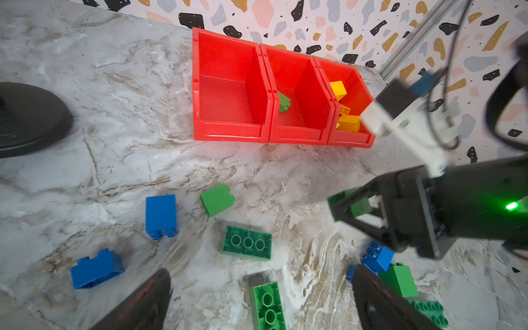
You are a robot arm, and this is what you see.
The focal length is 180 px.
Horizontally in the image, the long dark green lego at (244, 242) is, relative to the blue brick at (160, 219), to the right.
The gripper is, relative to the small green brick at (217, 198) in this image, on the right.
